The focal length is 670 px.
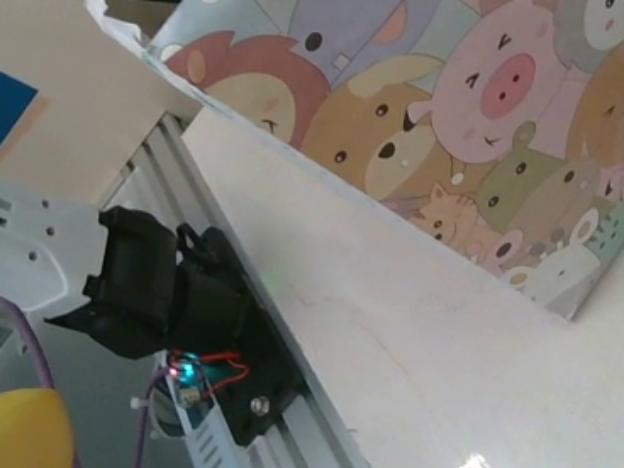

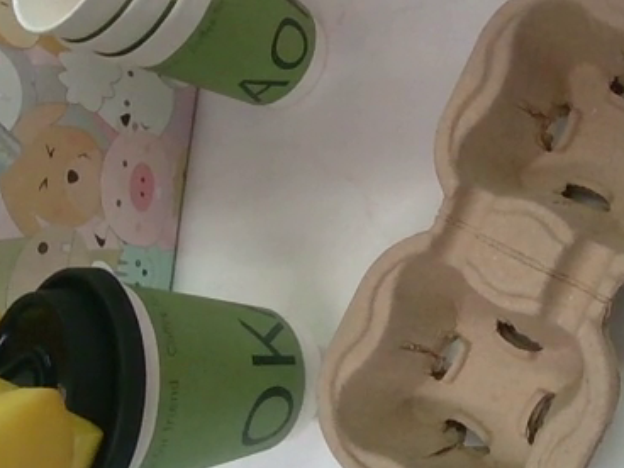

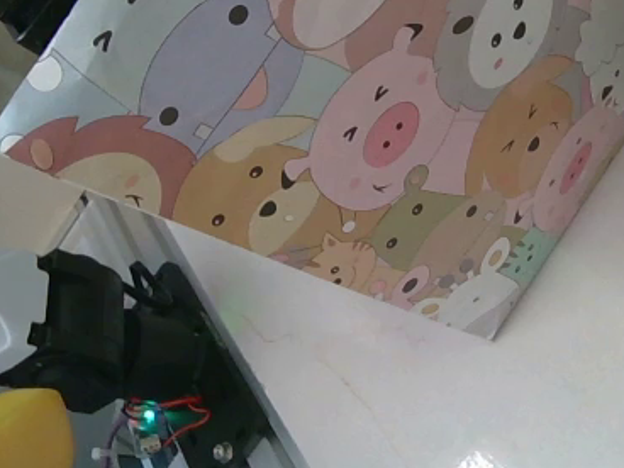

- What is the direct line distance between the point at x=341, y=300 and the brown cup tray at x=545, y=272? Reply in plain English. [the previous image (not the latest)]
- Estimated: 139 mm.
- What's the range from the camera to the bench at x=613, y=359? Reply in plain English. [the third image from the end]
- Around 331 mm.
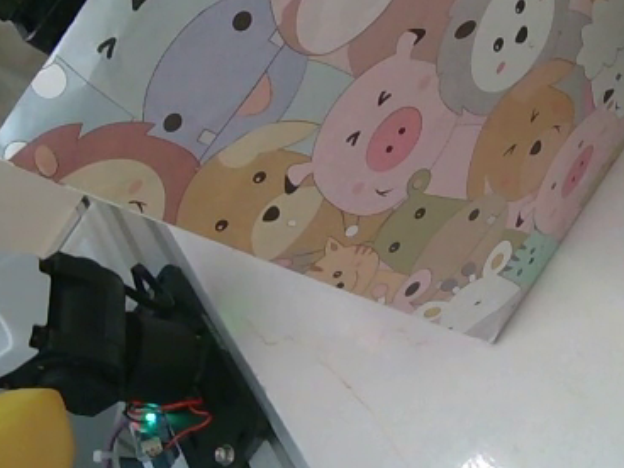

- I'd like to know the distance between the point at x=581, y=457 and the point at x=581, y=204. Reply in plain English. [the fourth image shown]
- Just about 125 mm.
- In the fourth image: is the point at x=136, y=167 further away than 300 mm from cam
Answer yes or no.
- No
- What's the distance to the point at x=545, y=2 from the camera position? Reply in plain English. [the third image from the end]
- I'd estimate 240 mm.
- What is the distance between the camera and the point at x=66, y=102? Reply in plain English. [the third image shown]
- Its depth is about 182 mm.
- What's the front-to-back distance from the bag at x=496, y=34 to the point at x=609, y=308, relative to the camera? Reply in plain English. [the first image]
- It's 121 mm farther away.
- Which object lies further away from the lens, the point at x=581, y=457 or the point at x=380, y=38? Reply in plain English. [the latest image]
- the point at x=581, y=457
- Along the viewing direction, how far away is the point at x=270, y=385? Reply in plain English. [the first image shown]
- Looks like 491 mm.
